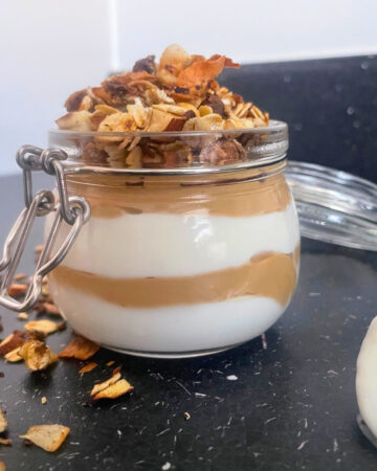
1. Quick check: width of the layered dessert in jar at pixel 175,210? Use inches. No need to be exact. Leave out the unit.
3
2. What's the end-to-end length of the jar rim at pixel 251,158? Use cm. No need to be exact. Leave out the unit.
8
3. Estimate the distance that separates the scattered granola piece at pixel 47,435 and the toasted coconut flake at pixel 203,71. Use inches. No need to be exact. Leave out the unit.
5
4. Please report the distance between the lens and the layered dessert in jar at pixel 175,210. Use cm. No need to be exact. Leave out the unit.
27
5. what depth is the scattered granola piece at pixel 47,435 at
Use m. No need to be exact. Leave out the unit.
0.25
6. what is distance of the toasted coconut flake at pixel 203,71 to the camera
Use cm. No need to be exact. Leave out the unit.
29
